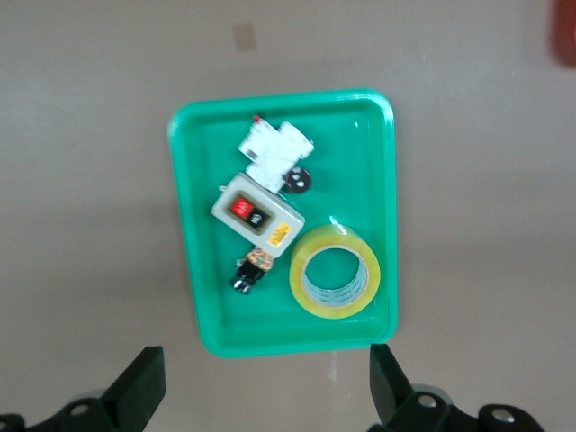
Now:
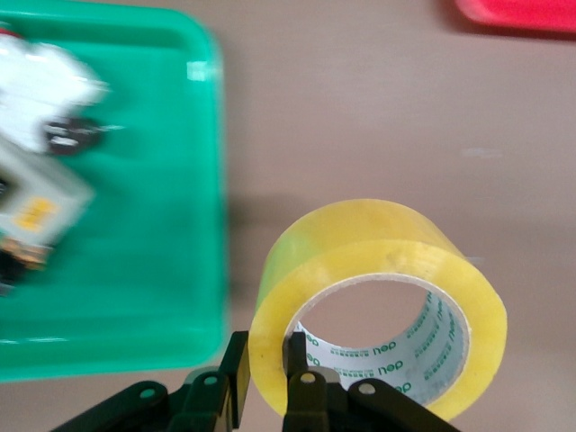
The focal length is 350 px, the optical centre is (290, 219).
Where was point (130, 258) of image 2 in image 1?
[324, 265]
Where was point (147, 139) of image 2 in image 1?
[338, 177]
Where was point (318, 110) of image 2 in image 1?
[461, 142]
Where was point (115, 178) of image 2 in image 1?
[315, 206]
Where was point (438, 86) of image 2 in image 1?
[560, 111]
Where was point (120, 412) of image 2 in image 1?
on the gripper
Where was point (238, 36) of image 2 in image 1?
[400, 97]
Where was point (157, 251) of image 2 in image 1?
[343, 258]
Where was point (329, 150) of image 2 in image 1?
[471, 171]
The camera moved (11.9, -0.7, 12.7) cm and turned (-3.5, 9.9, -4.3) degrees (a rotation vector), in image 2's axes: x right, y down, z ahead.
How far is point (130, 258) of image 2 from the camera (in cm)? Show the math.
Same point in image 1: (324, 265)
Lens distortion: small
Without the rotation = (324, 265) rotated by (3.5, -9.9, 4.3) degrees = (261, 243)
Parallax in x = 261 − 130 = 131 px
Pixels from centre = 261 − 290 = -29 px
Depth = (focal length × move right − pixels from centre × move ahead) ÷ parallax = (350 × 11.9 − (-29) × 12.7) ÷ 131 = (4165 − (-368.3)) ÷ 131 = 4533.3 ÷ 131 = 34.6 cm
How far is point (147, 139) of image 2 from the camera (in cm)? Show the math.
Same point in image 1: (338, 177)
Lens distortion: small
Without the rotation = (338, 177) rotated by (3.5, -9.9, 4.3) degrees = (281, 157)
Parallax in x = 281 − 147 = 134 px
Pixels from centre = 281 − 290 = -9 px
Depth = (focal length × move right − pixels from centre × move ahead) ÷ parallax = (350 × 11.9 − (-9) × 12.7) ÷ 134 = (4165 − (-114.3)) ÷ 134 = 4279.3 ÷ 134 = 31.9 cm
